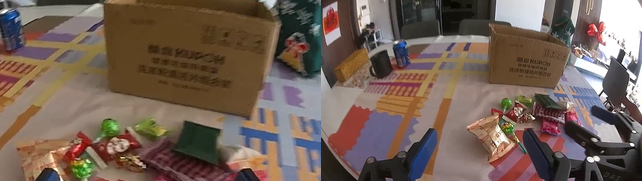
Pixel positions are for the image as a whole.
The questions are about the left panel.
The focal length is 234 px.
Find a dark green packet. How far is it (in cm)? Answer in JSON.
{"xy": [197, 141], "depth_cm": 26.1}
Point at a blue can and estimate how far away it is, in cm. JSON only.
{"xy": [12, 29], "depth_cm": 50.3}
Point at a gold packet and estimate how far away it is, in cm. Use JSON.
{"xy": [42, 157], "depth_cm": 22.7}
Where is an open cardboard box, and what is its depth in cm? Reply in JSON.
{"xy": [186, 54], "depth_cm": 29.6}
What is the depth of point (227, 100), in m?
0.319
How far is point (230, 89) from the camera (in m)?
0.306
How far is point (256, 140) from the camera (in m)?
0.293
